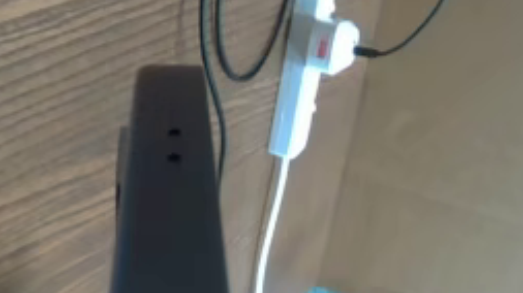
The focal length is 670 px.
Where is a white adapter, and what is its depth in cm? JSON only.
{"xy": [321, 42], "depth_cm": 63.5}
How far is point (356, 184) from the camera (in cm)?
107.9
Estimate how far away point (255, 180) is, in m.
0.691
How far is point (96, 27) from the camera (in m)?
0.373
